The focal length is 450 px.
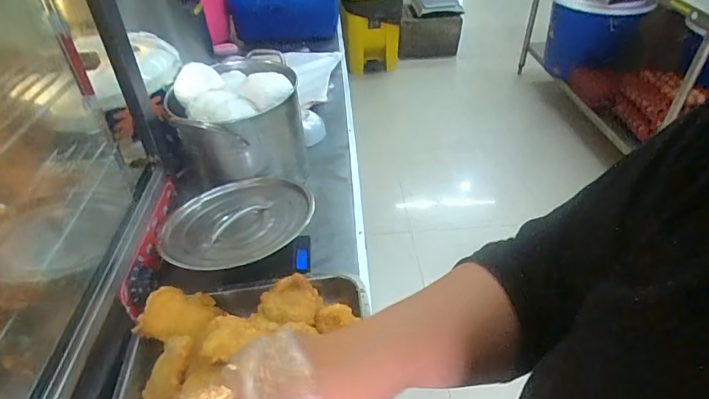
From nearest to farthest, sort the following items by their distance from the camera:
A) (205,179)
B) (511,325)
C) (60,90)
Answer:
(511,325), (60,90), (205,179)

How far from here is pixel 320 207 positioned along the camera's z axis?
29.02 inches

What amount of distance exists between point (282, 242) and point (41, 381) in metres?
0.29

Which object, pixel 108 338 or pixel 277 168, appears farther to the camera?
pixel 277 168

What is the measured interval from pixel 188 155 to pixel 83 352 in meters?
0.30

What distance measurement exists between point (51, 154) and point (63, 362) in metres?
0.32

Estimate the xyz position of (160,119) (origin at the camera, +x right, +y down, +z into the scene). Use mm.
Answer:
(-274, -113, 639)

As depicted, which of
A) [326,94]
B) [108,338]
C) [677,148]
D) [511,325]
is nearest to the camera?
[677,148]

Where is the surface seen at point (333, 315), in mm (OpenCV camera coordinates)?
(-26, 139, 541)

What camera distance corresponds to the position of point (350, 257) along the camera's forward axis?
0.70m

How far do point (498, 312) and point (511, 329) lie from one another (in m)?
0.02

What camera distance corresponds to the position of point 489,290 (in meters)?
0.35

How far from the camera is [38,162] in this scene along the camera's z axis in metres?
0.68

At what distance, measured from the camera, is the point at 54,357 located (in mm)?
476

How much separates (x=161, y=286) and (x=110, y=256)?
0.09 metres

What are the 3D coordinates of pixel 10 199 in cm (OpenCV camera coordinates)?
(-50.9, 0.0, 66.8)

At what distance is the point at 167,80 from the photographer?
787 mm

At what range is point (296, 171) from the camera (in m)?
0.81

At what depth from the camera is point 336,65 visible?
111.3 centimetres

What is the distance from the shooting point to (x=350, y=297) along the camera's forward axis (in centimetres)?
57.2

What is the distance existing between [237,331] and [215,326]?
2.5 centimetres

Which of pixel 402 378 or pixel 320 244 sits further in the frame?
pixel 320 244

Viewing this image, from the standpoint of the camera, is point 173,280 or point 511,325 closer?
point 511,325
